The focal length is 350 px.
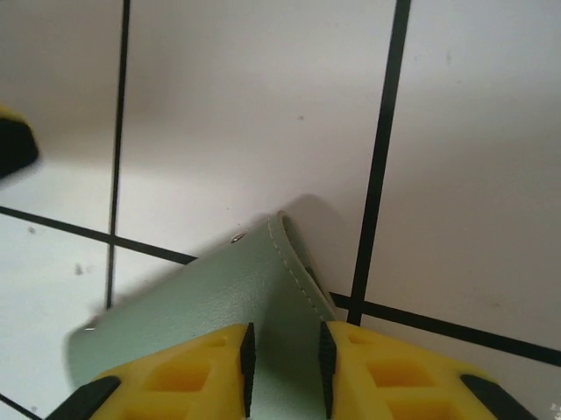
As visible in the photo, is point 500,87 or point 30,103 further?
point 30,103

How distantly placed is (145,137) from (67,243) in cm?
6.4

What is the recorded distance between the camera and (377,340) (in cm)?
7.8

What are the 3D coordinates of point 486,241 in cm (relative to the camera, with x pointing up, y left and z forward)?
(-0.7, -5.2, 8.7)

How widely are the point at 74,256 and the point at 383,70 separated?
0.143 m

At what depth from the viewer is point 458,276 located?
9.1 cm

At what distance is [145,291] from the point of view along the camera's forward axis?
135 mm

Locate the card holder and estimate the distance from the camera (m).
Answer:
[210,302], 0.104 m

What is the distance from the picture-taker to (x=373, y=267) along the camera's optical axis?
9.9 centimetres

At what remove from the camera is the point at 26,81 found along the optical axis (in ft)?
0.505

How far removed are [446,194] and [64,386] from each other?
7.15 inches

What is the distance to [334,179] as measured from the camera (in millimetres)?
102

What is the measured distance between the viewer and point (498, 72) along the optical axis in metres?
0.084

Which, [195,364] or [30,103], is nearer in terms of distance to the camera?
[195,364]

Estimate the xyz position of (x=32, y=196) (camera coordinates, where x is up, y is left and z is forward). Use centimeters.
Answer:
(0.8, 11.4, 15.8)

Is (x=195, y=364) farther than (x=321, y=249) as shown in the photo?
No

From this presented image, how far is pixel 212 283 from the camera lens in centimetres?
10.5

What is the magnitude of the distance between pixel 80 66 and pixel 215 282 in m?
0.108
